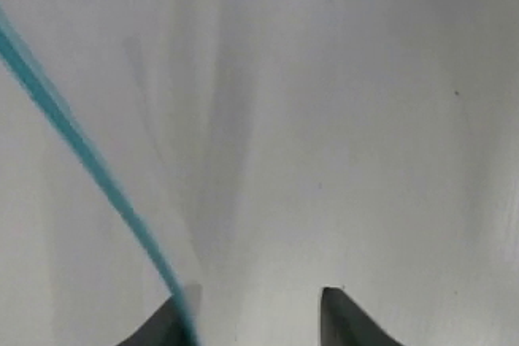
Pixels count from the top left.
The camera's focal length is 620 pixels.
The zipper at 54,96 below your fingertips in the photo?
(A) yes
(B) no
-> (B)
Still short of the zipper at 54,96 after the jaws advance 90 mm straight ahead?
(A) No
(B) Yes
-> (B)
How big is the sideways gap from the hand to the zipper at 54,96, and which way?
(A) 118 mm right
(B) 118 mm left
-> (B)
